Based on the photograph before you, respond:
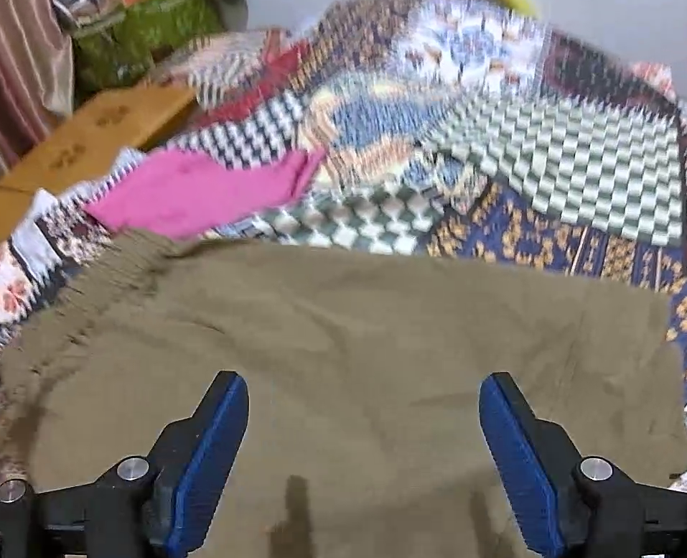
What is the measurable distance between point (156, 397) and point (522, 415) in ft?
0.644

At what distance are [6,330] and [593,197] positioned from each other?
1.916 feet

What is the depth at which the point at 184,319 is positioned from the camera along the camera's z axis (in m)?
0.264

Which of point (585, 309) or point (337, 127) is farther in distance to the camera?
point (337, 127)

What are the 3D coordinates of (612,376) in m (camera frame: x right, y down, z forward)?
(0.149, 0.055, 0.210)

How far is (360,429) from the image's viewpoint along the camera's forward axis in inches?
8.31

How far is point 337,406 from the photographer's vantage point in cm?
22.0

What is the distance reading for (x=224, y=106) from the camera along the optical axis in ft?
2.006

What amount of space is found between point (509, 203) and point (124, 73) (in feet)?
5.179

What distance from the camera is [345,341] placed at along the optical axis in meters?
0.241

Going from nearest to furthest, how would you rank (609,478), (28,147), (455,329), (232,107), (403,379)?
(609,478)
(403,379)
(455,329)
(232,107)
(28,147)

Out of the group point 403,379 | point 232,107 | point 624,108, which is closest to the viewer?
point 403,379

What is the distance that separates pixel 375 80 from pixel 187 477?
0.549 m

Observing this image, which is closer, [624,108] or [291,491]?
[291,491]

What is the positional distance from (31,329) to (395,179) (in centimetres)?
30.8

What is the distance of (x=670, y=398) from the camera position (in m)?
0.198

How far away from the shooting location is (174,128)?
758 mm

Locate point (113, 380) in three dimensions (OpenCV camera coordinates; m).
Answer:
(-0.136, 0.060, 0.232)

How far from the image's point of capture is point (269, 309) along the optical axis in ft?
0.865

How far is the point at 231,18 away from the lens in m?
1.555

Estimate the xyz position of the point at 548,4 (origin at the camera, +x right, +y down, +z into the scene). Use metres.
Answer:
(0.634, -0.857, 1.085)

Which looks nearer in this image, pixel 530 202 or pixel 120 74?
pixel 530 202

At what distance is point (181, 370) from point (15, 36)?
1766 mm
